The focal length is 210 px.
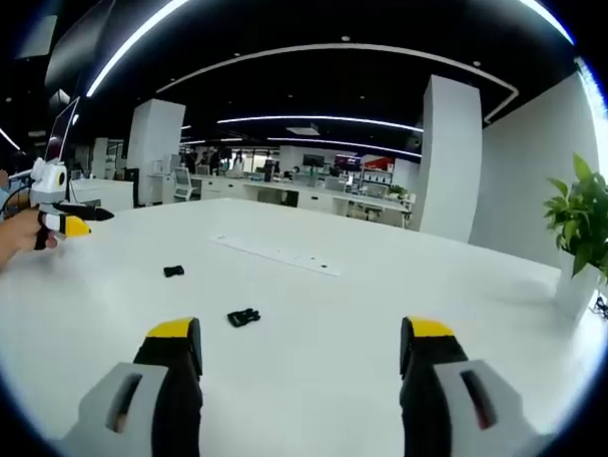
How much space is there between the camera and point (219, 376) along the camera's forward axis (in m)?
0.123

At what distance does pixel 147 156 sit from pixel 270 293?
4.826 metres

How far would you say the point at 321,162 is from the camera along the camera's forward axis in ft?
16.237

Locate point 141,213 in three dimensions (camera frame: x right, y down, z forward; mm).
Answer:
(-530, -49, 537)

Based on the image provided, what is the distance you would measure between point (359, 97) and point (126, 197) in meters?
3.923

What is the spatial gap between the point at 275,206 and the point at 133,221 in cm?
62.1

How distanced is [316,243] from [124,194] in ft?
6.831

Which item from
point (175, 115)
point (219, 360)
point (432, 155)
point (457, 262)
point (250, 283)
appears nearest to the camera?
point (219, 360)

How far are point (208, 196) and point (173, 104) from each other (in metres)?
2.954

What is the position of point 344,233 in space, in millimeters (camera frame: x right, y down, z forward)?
(120, 13, 622)

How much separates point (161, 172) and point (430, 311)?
4756mm

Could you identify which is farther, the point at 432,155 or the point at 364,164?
the point at 364,164

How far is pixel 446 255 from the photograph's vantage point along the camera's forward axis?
20.50 inches

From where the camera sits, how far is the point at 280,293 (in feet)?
0.854

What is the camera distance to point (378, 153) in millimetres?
4887

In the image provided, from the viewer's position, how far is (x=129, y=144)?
3.442 metres

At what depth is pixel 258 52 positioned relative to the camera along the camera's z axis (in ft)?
7.108

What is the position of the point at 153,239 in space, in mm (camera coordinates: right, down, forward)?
(-317, 22, 362)

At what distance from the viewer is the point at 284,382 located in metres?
0.130

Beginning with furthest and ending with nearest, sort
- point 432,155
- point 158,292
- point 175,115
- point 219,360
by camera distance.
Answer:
point 175,115
point 432,155
point 158,292
point 219,360

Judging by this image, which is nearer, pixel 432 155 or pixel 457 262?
pixel 457 262

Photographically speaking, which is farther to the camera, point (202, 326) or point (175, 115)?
point (175, 115)

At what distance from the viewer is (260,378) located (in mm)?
130
